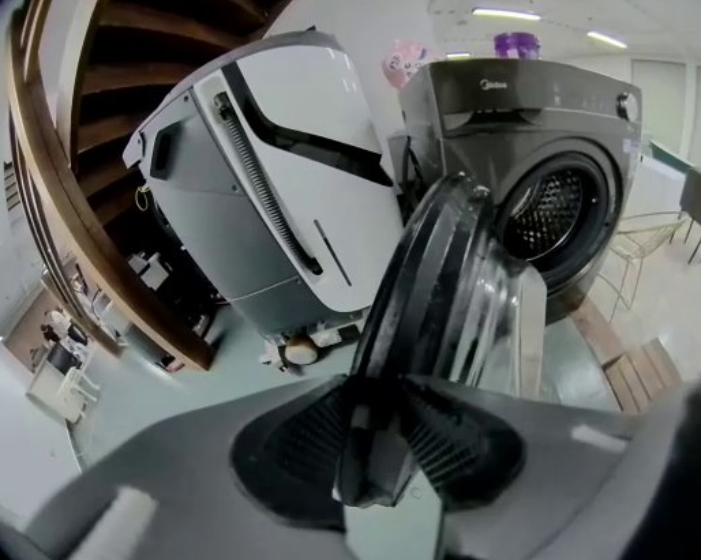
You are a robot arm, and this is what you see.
Of point x=265, y=209 and point x=531, y=119, the one nearer the lens is point x=531, y=119.
In the comparison between point x=285, y=273 and point x=338, y=345, the closer to the camera is point x=285, y=273.
From the viewpoint of this photo, point x=194, y=378 is 1051 mm away.
